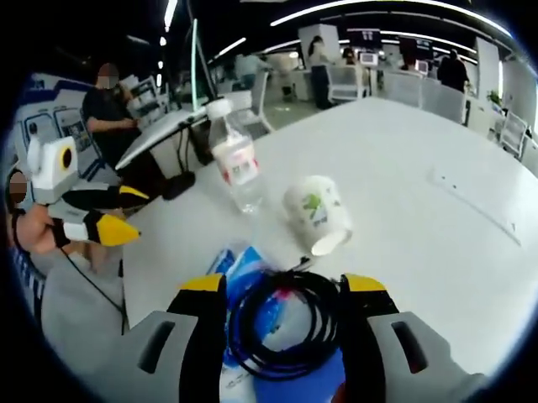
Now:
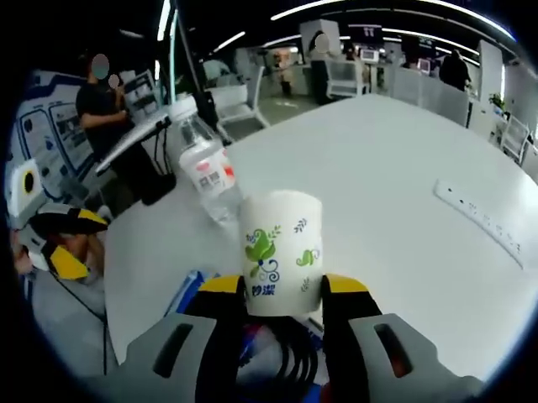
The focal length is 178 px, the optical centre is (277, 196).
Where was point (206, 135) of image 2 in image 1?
[239, 130]
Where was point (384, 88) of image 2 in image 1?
[384, 90]
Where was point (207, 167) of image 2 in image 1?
[240, 157]
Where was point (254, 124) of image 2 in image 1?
[260, 129]
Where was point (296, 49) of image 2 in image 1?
[296, 55]
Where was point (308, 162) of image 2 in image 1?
[319, 158]
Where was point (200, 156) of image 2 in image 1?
[235, 147]
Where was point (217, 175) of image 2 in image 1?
[248, 164]
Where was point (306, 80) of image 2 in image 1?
[306, 85]
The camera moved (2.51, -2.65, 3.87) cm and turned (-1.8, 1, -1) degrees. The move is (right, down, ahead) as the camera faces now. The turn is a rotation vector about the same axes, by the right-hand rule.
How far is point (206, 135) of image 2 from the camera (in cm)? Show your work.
Match in image 1: (239, 130)
Lens distortion: too large to triangulate
Estimated depth ≈ 17.1 cm
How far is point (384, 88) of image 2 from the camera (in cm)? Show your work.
Match in image 1: (384, 90)
Lens distortion: too large to triangulate
Estimated depth ≈ 338.8 cm
